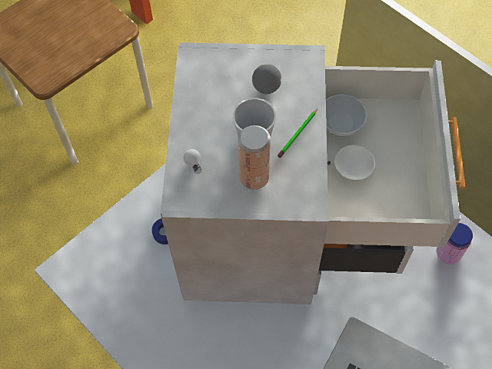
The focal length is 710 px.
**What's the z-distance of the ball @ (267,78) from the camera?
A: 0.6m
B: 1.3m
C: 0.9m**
B

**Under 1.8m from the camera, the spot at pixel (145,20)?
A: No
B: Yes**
A

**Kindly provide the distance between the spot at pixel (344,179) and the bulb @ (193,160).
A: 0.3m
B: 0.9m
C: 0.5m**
A

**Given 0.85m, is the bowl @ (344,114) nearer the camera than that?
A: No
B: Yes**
A

